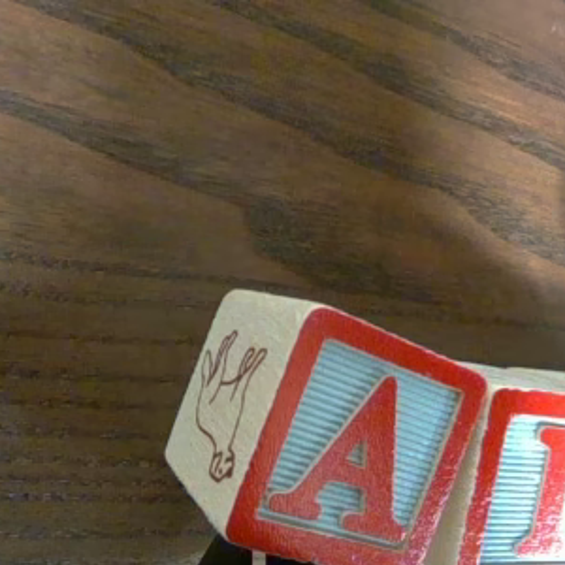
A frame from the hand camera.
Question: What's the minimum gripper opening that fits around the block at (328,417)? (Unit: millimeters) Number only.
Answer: 39

